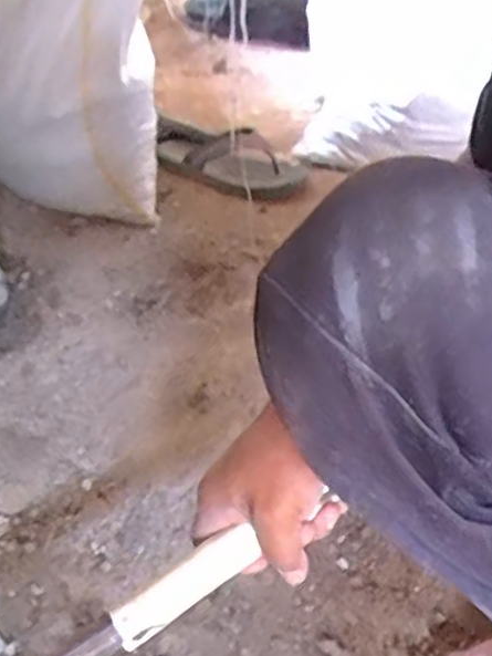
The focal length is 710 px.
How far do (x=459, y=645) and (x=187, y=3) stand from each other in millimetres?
1224

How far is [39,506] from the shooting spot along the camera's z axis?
0.661m

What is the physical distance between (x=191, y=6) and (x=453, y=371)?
1303 mm

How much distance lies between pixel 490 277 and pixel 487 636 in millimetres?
444

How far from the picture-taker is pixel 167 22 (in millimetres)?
1425

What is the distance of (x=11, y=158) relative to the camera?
959mm

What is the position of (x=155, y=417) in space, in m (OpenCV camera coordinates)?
(-0.095, 0.095, 0.745)

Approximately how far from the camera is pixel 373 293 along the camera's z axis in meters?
0.257

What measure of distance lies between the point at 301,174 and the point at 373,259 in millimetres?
873

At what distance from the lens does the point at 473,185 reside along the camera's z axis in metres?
0.278

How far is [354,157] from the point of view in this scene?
106.5 centimetres

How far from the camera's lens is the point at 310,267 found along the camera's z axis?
286 millimetres

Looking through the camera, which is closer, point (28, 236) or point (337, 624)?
point (337, 624)

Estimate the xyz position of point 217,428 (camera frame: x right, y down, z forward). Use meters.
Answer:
(-0.030, 0.106, 0.739)

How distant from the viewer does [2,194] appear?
3.174 ft

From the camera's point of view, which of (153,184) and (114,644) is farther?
(153,184)

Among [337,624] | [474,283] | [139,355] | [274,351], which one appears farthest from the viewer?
[139,355]

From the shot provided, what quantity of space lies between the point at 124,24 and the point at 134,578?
629 millimetres

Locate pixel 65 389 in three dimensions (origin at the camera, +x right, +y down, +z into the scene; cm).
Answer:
(-19.3, 6.8, 77.1)

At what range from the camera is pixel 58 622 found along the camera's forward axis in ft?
1.894

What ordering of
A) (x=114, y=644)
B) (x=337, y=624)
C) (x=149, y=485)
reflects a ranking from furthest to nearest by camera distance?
(x=149, y=485)
(x=337, y=624)
(x=114, y=644)

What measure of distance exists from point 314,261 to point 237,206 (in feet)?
2.594

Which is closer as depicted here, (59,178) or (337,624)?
(337,624)
